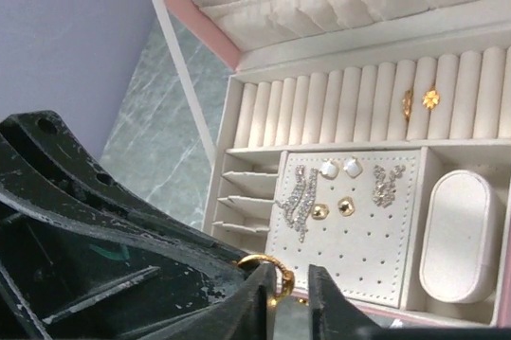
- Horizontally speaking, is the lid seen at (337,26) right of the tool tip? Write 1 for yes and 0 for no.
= 1
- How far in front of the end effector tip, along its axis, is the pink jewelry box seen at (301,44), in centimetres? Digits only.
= 21.3
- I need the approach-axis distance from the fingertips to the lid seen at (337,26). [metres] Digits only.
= 0.194
